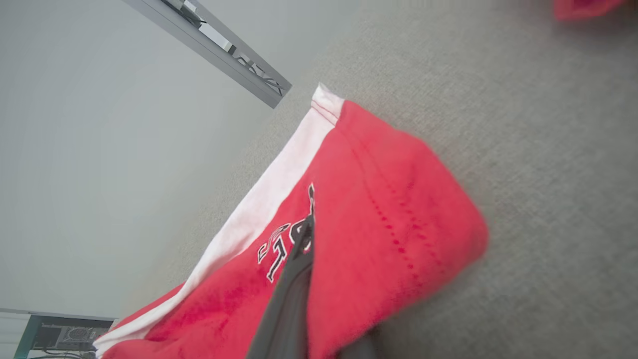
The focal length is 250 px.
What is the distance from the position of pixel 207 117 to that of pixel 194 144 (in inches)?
3.14

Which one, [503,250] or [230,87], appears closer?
[503,250]

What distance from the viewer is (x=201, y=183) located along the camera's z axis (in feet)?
2.150

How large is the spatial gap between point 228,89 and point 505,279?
1.830ft

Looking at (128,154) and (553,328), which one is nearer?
(553,328)

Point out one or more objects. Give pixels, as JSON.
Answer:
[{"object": "red garment", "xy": [389, 210]}]

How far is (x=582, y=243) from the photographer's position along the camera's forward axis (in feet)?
0.246

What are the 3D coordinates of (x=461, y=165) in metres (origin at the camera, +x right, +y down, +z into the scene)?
(0.067, -0.007, 0.114)

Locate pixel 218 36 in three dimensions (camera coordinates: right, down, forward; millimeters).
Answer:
(-188, -272, 458)

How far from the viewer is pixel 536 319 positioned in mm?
76

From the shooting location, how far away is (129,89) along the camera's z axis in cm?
47.4

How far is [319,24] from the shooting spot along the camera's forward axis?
489 mm

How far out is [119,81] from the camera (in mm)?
459

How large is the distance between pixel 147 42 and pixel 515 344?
59.9cm

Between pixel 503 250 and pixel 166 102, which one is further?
pixel 166 102

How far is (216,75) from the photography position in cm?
50.1

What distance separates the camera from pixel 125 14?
0.399 m

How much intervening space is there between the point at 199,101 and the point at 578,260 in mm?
593
